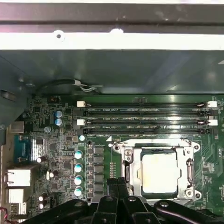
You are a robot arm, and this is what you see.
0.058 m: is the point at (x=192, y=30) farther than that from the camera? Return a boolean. True
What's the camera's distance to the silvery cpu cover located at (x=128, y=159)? ~0.213 m
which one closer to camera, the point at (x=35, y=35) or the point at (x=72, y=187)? The point at (x=35, y=35)
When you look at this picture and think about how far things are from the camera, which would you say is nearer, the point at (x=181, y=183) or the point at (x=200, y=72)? The point at (x=200, y=72)
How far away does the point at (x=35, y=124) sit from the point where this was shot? ~0.214 m
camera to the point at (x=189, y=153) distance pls ~0.215 m
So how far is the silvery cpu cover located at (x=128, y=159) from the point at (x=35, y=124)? ~0.116 m
